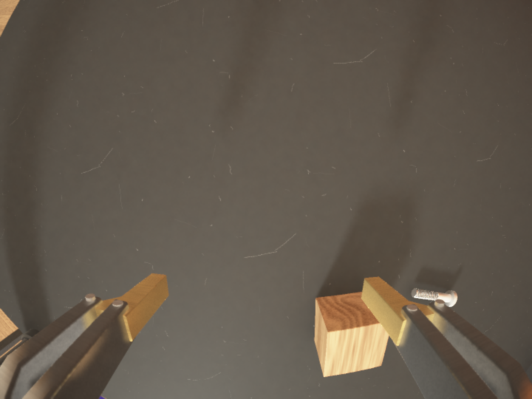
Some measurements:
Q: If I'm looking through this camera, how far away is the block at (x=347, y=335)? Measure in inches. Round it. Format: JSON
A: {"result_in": 5}
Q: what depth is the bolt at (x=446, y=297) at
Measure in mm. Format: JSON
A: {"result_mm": 161}
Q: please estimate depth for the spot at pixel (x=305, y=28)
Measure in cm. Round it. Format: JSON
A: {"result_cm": 15}
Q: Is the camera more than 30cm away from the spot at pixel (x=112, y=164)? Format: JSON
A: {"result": false}
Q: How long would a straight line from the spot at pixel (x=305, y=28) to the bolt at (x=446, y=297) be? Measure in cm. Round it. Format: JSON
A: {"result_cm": 25}
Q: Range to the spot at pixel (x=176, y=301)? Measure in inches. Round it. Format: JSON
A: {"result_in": 7}
